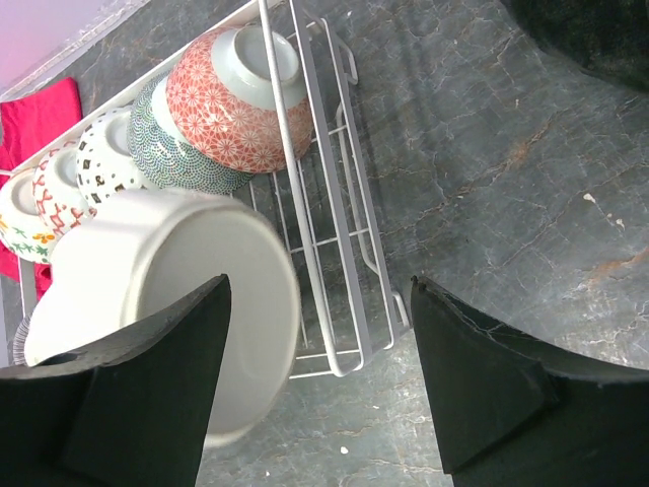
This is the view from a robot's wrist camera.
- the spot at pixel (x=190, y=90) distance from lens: 26.0 centimeters
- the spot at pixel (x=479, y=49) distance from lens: 30.6 centimeters
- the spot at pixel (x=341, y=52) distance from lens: 36.4 centimeters
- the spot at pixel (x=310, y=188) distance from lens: 38.0 centimeters
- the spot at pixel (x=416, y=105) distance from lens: 33.0 centimeters
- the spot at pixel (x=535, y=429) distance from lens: 6.4 centimeters
